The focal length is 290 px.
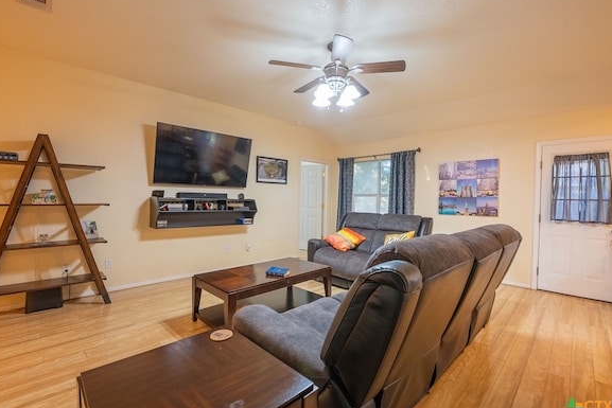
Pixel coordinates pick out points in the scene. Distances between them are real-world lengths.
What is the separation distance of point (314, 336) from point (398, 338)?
49cm

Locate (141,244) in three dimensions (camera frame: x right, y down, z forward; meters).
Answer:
(-2.10, 0.51, 3.81)

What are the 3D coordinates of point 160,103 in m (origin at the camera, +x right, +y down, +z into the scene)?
(-1.88, -1.31, 3.85)

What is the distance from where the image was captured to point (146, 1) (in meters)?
2.13

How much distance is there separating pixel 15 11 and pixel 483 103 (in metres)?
4.83

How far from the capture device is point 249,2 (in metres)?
2.09

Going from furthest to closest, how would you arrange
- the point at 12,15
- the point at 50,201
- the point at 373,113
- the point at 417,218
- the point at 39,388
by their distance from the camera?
the point at 373,113 → the point at 417,218 → the point at 50,201 → the point at 12,15 → the point at 39,388

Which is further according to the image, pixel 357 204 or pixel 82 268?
pixel 357 204

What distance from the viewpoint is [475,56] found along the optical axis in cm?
267

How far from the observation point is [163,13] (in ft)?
7.38

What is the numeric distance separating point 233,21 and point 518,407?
3234 millimetres

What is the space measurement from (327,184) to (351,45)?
3.85m

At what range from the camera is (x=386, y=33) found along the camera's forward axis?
7.75 ft

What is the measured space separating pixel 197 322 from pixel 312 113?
3478 mm

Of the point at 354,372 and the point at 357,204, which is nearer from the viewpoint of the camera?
the point at 354,372

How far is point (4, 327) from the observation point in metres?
2.60

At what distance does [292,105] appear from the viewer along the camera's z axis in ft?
14.2

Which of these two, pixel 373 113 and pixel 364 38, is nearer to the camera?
pixel 364 38

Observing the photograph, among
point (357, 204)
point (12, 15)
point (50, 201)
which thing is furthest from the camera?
point (357, 204)

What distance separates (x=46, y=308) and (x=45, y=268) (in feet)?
1.47

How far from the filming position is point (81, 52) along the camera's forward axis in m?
2.92

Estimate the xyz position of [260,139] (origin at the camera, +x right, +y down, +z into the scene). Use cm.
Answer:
(-76, -109, 492)

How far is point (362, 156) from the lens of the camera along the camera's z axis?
5647 millimetres
